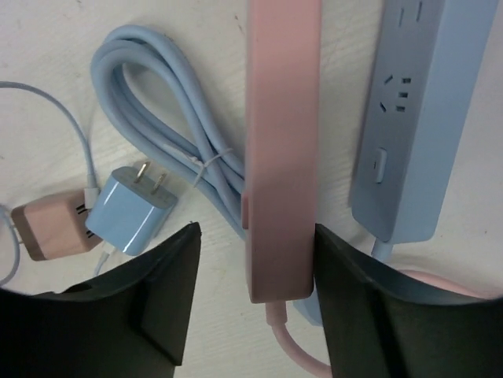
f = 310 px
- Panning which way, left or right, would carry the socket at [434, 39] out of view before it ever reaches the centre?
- Left.
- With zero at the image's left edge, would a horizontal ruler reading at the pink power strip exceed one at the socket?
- No.
